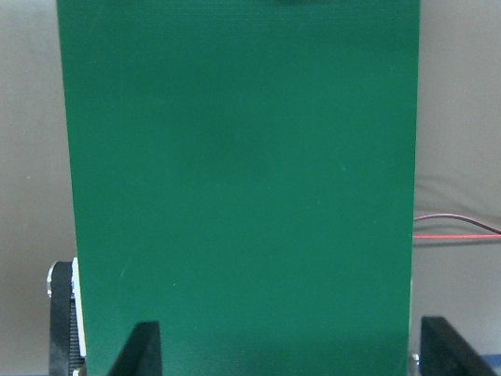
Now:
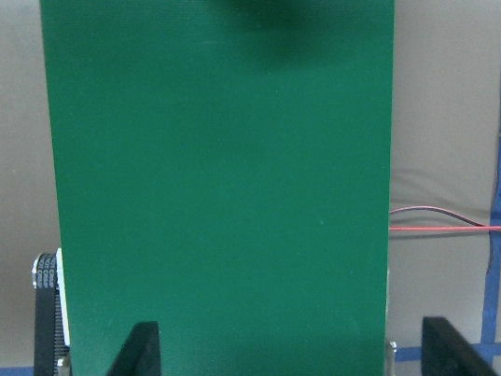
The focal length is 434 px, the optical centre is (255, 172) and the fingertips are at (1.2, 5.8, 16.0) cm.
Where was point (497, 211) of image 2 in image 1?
out of view
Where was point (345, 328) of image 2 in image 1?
[366, 333]
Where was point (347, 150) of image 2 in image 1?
[370, 157]
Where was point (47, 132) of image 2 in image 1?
[62, 140]
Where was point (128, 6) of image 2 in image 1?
[143, 14]
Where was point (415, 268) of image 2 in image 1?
[436, 276]
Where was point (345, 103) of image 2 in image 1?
[368, 109]
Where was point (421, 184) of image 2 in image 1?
[441, 191]
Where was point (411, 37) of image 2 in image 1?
[432, 41]
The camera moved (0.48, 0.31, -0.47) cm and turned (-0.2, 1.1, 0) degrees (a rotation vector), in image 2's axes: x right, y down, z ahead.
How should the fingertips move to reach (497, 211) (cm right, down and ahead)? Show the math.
Match in image 1: out of view, so can't triangulate
Estimated depth ≈ 28.0 cm
Right of the camera = (x - centre x) * depth / focal length = (497 - 255) * 28.0 / 434 = 15.6 cm
Down from the camera = (y - centre y) * depth / focal length = (211 - 172) * 28.0 / 434 = 2.5 cm
Offset = (right, down, depth) - fingertips = (15.6, 2.5, 28.0) - (1.2, 5.8, 16.0) = (14.4, -3.3, 12.0) cm
Would the fingertips close on that exact spot? no
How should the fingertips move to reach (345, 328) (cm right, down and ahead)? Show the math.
Match in image 1: (366, 333)
Lens distortion: small
With the camera's turn undone = (366, 333) rotated by (0.2, -1.1, 0) degrees = (357, 331)
Disparity in x = 357 - 345 = 12 px
Pixels from centre = 357 - 255 = 102 px
Depth = (focal length * move right - pixels from centre * move ahead) / disparity = (434 * 0.48 - 102 * (-0.47)) / 12 = (208.32 - (-47.94)) / 12 = 256.26 / 12 = 21.4 cm
Right of the camera = (x - centre x) * depth / focal length = (345 - 255) * 21.4 / 434 = 4.4 cm
Down from the camera = (y - centre y) * depth / focal length = (328 - 172) * 21.4 / 434 = 7.7 cm
Offset = (right, down, depth) - fingertips = (4.4, 7.7, 21.4) - (1.2, 5.8, 16.0) = (3.2, 1.9, 5.4) cm
Would the fingertips close on that exact spot? no
